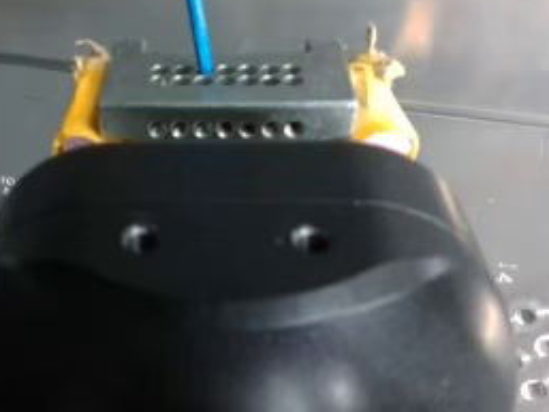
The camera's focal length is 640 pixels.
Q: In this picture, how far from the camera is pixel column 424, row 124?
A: I'd estimate 8.7in.
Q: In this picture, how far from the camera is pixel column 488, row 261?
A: I'd estimate 9.3in.
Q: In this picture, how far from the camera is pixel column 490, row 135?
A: I'd estimate 8.6in.
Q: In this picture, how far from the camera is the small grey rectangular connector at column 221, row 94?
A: I'd estimate 4.7in.
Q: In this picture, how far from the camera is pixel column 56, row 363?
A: I'd estimate 2.7in.
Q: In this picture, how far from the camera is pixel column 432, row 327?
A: I'd estimate 3.0in.
